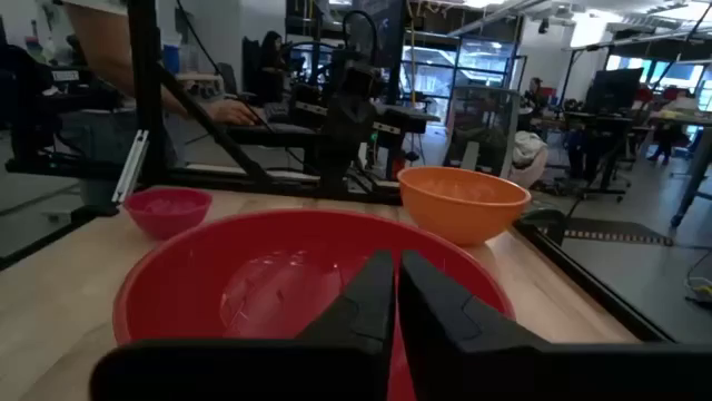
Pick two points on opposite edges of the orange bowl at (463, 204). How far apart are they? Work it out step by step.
True size ≈ 17.4 cm
Edges: (402, 194), (515, 219)
Apparent size = √((515 - 402)² + (219 - 194)²) = 116 px
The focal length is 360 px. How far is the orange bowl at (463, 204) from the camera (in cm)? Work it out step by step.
Depth = focal length × true size / apparent size = 360 × 17.4 / 116 = 54.0 cm
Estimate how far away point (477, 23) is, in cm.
488.5
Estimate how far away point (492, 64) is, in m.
5.067
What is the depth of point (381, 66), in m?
1.210
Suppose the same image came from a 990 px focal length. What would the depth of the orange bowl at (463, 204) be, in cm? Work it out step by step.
Depth = focal length × true size / apparent size = 990 × 17.4 / 116 = 148.5 cm
